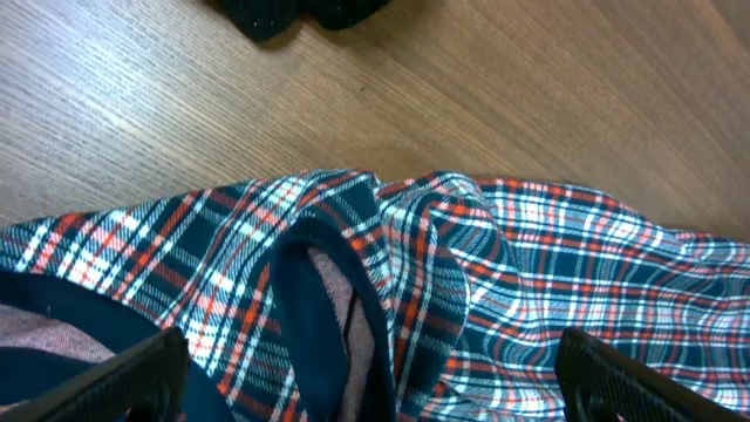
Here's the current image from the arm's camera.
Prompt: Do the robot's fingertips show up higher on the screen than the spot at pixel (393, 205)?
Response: No.

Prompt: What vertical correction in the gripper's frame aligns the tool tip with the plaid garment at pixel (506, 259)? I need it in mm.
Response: It's 61 mm down.

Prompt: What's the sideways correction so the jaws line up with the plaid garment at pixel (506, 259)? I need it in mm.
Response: About 84 mm right, I think.

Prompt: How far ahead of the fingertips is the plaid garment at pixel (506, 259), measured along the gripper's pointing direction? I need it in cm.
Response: 13.3 cm ahead.

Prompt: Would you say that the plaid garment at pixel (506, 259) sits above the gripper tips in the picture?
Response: Yes.

